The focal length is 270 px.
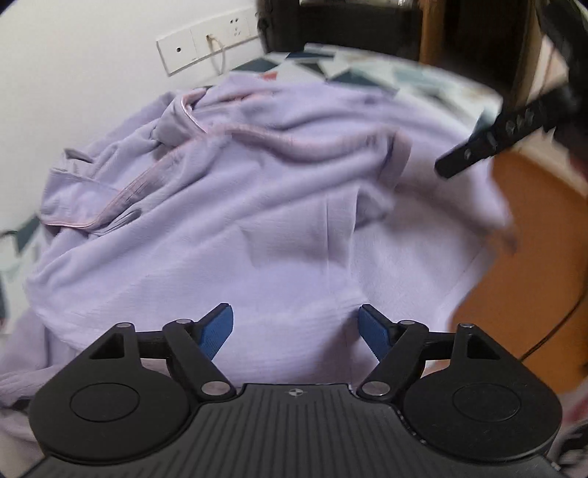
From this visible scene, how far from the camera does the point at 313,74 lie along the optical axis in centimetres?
49.5

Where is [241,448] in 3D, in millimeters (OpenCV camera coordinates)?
(-11, 39, 42)

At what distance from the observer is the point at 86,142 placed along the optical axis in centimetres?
39.6

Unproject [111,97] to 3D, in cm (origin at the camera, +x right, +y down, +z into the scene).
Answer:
(-37.3, -29.8, 39.3)

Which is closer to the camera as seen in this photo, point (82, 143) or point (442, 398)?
point (442, 398)

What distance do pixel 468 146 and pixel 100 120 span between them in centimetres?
59.5

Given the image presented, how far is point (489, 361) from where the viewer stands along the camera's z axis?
0.204ft

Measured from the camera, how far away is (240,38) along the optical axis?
536mm

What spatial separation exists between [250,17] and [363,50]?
0.31 meters

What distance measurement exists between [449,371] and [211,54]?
71.2 centimetres

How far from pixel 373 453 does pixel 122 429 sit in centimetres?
5.2

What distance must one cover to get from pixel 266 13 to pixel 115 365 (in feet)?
2.42

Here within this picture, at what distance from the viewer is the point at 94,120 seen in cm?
38.8

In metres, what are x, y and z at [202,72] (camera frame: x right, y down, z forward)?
(-0.225, -0.409, 0.525)

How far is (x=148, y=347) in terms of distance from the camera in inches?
3.32

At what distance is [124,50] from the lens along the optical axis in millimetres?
356

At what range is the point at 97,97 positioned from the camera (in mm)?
368

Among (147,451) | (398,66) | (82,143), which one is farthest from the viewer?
(398,66)

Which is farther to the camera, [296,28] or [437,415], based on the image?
[296,28]

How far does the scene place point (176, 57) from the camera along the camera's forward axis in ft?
1.49

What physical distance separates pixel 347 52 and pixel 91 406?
0.78m

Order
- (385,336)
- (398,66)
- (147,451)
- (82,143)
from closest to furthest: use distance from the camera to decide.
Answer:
(147,451) < (385,336) < (82,143) < (398,66)

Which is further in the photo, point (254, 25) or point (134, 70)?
point (254, 25)
